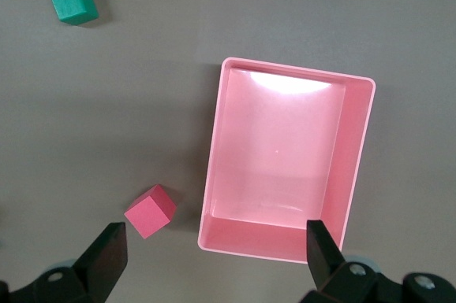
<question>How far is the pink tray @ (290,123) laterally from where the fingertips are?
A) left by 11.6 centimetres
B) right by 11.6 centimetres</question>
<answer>B</answer>
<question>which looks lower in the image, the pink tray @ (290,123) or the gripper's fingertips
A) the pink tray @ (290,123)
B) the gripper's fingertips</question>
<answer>B</answer>
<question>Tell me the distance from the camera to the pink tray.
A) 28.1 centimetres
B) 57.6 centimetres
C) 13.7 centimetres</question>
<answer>B</answer>
